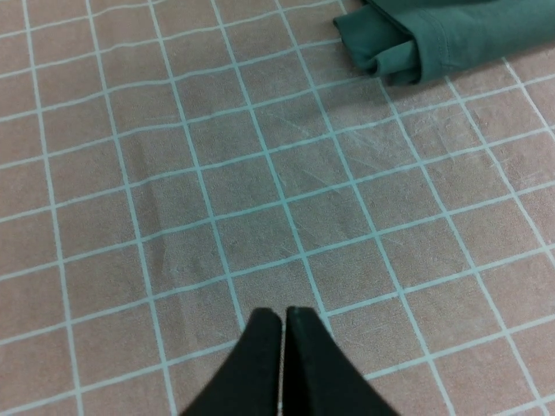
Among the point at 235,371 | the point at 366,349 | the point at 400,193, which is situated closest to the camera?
the point at 235,371

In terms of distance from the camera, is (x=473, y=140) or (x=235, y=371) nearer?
(x=235, y=371)

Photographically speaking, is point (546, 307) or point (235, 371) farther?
point (546, 307)

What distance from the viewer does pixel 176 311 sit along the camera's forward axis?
0.998 feet

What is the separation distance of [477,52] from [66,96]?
0.949 feet

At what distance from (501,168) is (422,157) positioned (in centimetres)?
5.1

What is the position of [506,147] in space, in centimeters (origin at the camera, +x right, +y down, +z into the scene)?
(15.4, -4.1, 35.5)

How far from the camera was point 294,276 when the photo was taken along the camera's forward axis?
0.314 meters

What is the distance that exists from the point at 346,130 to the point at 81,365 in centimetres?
22.2

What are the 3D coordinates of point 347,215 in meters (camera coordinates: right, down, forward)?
(0.045, 0.005, 0.332)

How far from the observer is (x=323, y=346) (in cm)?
9.5

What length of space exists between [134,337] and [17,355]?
0.214ft

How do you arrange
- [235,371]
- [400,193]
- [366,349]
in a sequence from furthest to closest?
[400,193] > [366,349] > [235,371]

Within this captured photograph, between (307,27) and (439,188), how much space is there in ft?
0.532

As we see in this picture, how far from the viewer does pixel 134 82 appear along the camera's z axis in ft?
1.241

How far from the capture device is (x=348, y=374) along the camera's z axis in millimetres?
86

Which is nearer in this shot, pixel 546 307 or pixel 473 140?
pixel 546 307

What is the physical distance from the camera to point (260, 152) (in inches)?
13.89

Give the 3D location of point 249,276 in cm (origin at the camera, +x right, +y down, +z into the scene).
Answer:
(-1.7, 4.1, 31.4)

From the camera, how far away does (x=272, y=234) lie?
327 millimetres

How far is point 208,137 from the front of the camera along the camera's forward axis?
1.174ft

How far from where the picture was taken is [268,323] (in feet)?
0.345

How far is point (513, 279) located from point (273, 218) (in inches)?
5.85
